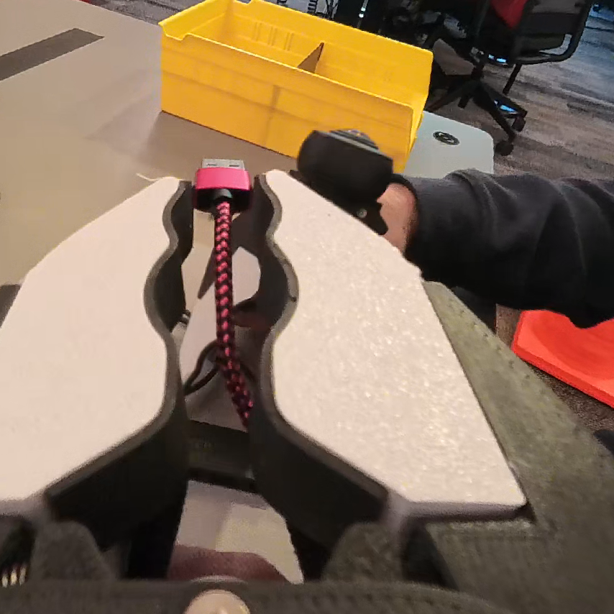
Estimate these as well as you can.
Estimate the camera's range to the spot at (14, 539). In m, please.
0.061

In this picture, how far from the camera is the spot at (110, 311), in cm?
8.5

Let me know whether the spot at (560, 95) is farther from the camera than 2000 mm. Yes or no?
Yes.

